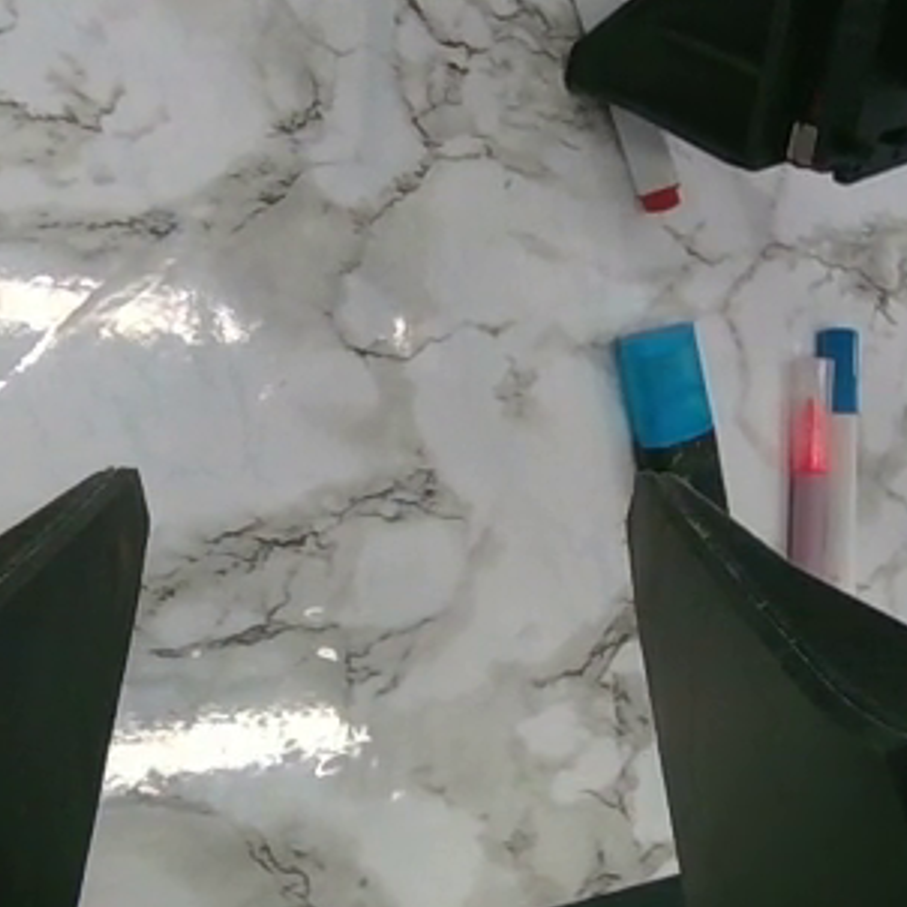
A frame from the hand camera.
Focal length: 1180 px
From this photo, how wide is the bright blue cap @ (659, 361)? (in cm)
2.4 cm
What's the range from the camera to the marker @ (839, 346)? (in cm)
40.6 cm
What is the distance between the marker @ (839, 346) and the bright blue cap @ (659, 361), measured point to point? (in cm)
9.8 cm
How much distance separates the camera from the bright blue cap @ (659, 361)? (in cm)
34.3 cm
